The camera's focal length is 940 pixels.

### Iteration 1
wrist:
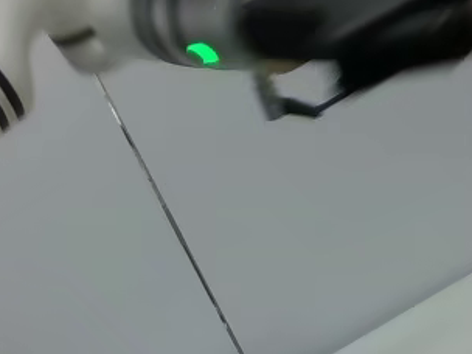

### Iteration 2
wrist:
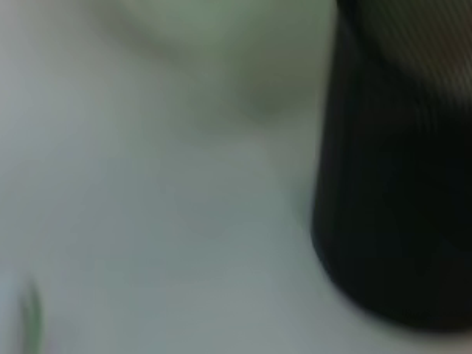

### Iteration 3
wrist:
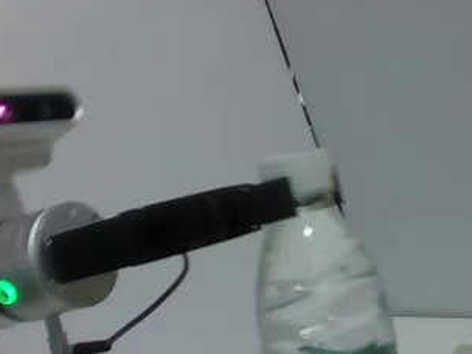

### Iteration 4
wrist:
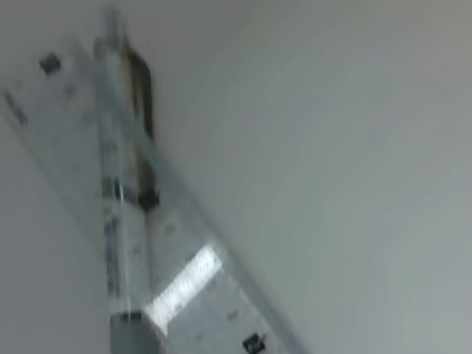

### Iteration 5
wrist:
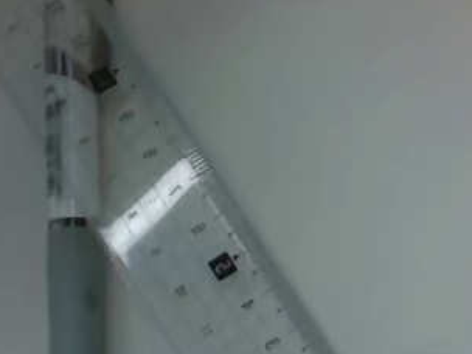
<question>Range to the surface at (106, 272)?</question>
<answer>8.2 in</answer>
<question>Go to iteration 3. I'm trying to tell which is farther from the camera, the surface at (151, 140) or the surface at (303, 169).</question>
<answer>the surface at (151, 140)</answer>
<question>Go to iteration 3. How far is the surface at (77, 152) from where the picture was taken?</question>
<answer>37.5 in</answer>
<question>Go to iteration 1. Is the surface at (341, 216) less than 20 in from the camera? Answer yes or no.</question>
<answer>no</answer>
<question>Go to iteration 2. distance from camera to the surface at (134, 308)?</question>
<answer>12.0 in</answer>
